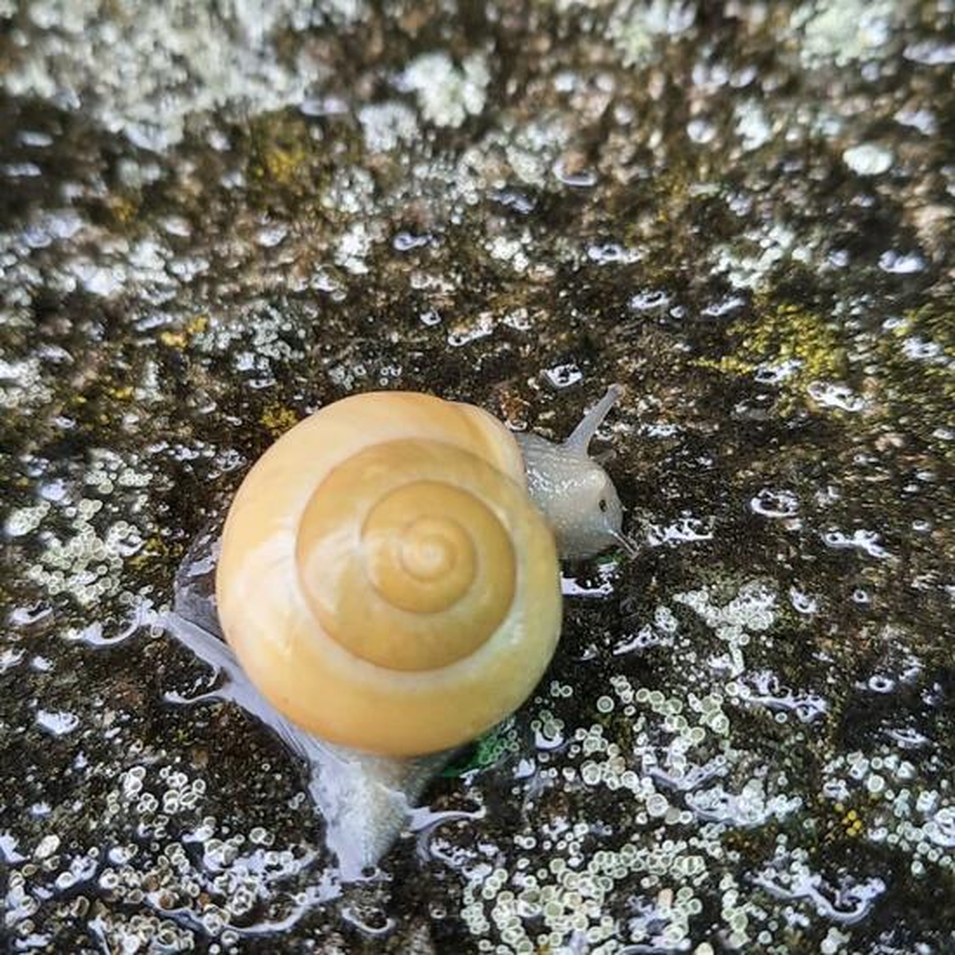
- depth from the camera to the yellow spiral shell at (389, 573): 8 cm.
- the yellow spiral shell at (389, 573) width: 2 cm.
